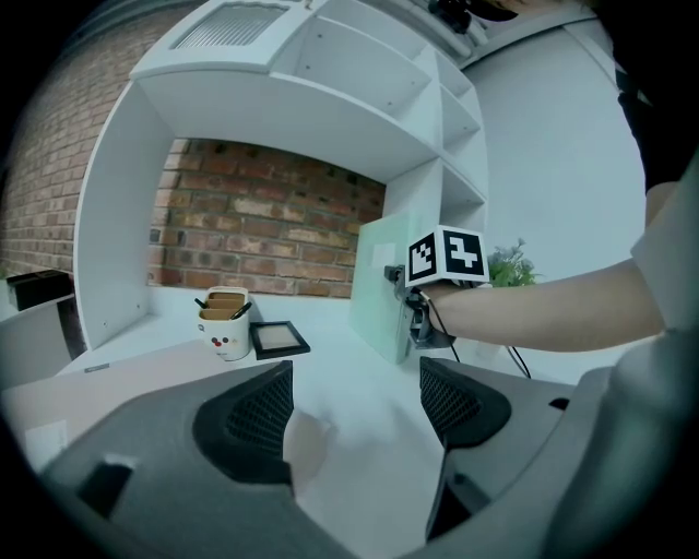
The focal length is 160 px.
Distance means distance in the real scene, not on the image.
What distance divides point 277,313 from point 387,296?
30.8cm

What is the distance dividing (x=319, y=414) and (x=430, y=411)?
18.6cm

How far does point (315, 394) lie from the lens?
22.1 cm

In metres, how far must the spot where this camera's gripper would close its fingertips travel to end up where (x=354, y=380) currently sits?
0.205

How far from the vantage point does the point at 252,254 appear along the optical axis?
454 mm

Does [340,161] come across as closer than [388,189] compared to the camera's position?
Yes

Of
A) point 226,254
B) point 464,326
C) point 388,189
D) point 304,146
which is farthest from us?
point 388,189

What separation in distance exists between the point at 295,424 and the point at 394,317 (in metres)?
0.255

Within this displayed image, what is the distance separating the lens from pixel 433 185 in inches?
13.72

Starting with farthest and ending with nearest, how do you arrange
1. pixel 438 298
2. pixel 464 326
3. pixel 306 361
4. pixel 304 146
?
pixel 304 146 → pixel 306 361 → pixel 438 298 → pixel 464 326

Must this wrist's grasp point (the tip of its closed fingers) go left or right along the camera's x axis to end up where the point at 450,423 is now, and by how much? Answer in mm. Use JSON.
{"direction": "right", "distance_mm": 34}

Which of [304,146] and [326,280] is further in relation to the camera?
[326,280]

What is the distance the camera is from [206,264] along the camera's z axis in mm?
396

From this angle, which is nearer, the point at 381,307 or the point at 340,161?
the point at 381,307

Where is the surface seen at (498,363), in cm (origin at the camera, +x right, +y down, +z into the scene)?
(40.1, 23.2, 34.7)

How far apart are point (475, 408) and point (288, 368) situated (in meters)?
0.088

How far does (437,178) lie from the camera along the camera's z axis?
1.101 ft

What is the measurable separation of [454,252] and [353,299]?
37.3 centimetres

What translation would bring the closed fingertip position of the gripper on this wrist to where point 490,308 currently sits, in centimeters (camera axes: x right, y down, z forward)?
(12.4, -2.6, 2.3)

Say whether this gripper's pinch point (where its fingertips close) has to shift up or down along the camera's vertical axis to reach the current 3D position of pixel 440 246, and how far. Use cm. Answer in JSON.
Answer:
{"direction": "up", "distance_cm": 9.1}

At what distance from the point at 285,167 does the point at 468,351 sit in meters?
0.801

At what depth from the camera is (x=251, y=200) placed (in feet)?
1.387

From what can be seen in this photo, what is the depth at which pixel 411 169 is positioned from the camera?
1.352 feet

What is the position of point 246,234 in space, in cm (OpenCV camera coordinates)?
(-32.6, -13.9, 43.5)

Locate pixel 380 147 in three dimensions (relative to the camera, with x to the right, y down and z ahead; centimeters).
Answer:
(6.3, -32.8, 34.2)

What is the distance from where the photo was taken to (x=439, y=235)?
0.559 feet

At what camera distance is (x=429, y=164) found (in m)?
0.353
